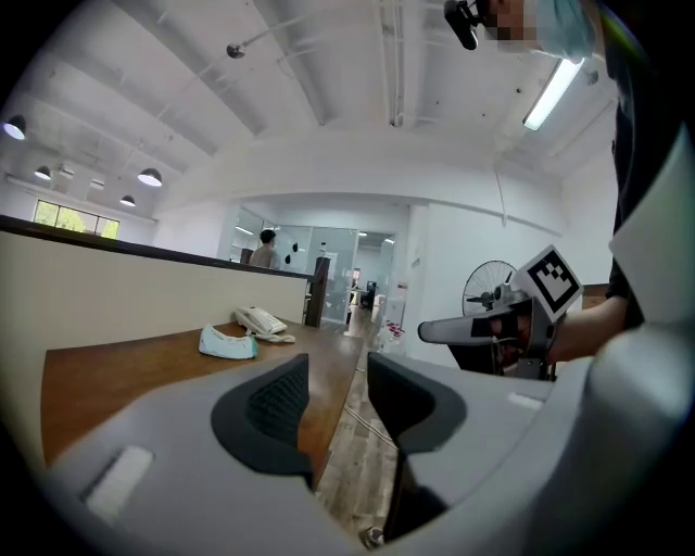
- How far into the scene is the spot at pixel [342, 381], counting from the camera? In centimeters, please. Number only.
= 41.8
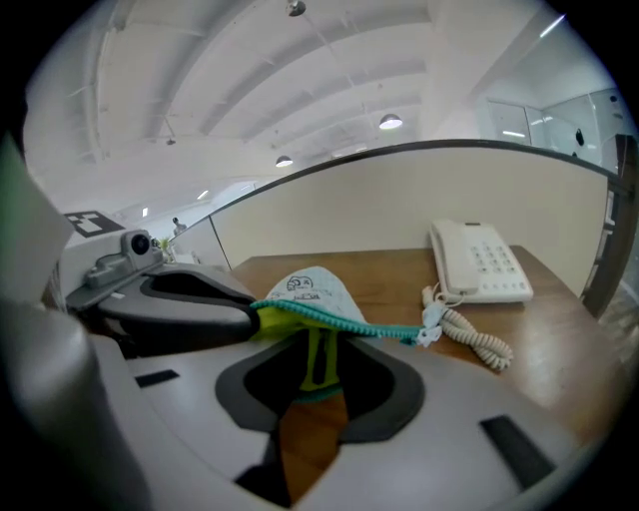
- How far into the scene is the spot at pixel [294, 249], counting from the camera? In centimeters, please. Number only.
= 56.2
